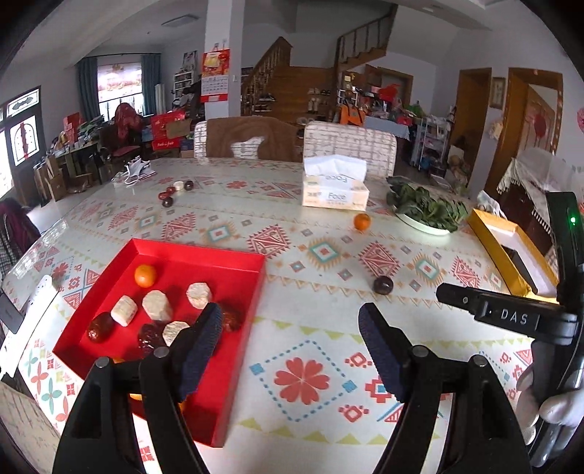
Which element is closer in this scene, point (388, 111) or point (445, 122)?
point (388, 111)

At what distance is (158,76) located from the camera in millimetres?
4318

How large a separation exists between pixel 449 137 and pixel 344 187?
3919 mm

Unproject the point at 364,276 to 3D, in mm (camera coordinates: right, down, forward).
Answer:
(108, 45, 317)

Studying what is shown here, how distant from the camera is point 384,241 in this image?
387mm

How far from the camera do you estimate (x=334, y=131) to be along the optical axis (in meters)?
0.84

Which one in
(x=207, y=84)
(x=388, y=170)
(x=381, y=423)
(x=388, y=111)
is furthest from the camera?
(x=388, y=111)

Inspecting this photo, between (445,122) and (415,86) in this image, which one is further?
(415,86)

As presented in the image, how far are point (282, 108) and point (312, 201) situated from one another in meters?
3.49

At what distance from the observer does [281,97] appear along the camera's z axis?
3.25 meters

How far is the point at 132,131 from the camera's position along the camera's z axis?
248.7 cm

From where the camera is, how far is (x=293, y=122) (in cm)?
310.3

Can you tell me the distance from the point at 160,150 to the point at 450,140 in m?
4.42

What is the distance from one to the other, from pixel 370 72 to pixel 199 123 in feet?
13.38

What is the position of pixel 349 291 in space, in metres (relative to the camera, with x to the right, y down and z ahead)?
(0.079, 0.062, 0.294)

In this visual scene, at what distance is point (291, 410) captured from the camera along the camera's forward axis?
170mm

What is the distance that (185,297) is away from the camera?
0.868ft
